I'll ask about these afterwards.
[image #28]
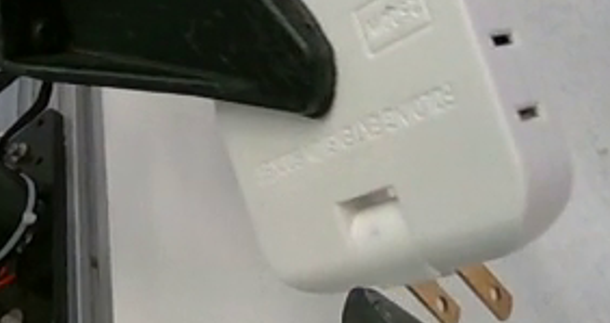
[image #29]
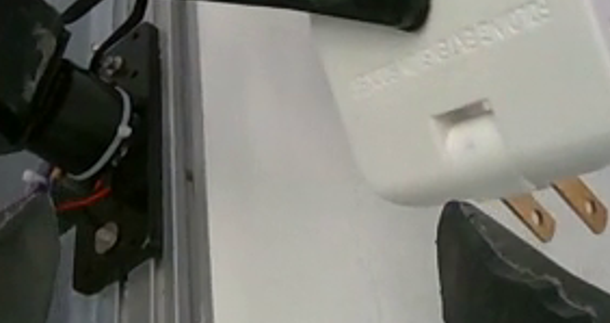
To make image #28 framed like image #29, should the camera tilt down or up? down
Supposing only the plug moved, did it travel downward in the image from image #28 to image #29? no
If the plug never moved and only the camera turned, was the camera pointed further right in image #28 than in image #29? yes
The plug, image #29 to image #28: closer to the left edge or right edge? left edge
